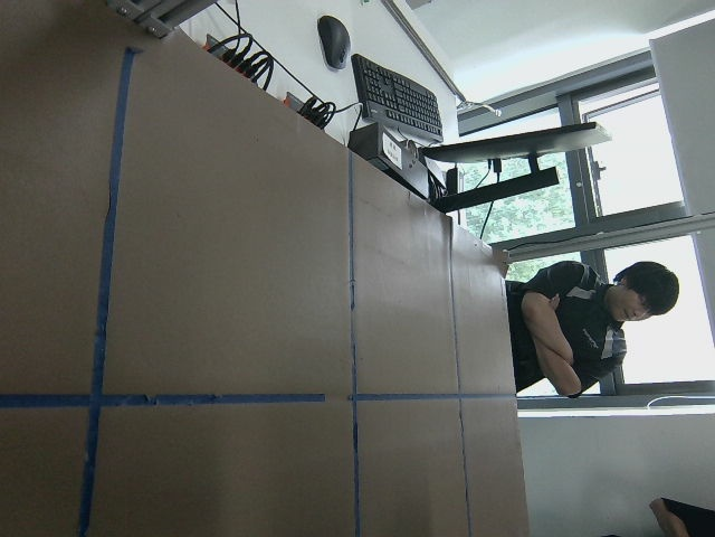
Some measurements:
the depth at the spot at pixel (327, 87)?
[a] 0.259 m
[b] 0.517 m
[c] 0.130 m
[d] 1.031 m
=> d
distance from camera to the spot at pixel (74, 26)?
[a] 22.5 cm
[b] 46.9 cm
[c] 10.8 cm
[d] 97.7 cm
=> b
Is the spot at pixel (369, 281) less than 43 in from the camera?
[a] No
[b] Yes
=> b
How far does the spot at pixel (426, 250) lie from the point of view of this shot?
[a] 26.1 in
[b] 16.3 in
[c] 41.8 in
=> c
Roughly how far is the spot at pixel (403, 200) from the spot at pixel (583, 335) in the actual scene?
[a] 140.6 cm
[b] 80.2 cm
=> a
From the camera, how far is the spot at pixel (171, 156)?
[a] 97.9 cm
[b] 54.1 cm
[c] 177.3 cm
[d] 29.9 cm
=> b
